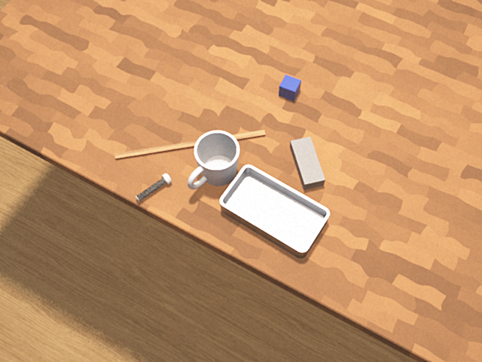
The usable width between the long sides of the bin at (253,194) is 78 millimeters.
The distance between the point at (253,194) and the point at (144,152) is 203 millimeters.
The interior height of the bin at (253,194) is 26 millimeters.
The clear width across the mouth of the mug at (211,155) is 64 millimeters.
